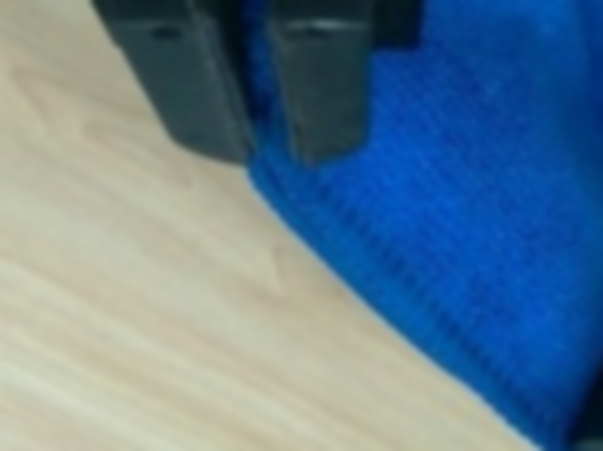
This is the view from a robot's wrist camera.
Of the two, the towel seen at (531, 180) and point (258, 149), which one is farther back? the towel seen at (531, 180)
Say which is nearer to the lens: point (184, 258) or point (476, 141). point (476, 141)
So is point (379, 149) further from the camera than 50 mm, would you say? yes
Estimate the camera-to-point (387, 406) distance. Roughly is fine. 344 mm
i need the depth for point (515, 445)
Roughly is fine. 365 mm
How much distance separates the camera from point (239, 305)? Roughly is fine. 301 mm
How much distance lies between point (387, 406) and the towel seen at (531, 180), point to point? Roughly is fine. 217 mm
